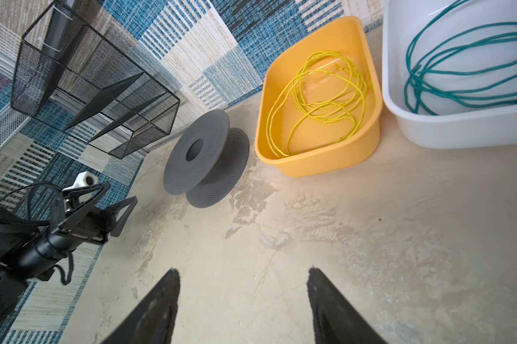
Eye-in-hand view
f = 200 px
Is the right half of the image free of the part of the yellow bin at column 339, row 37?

No

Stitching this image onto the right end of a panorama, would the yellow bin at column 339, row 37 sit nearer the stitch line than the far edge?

No

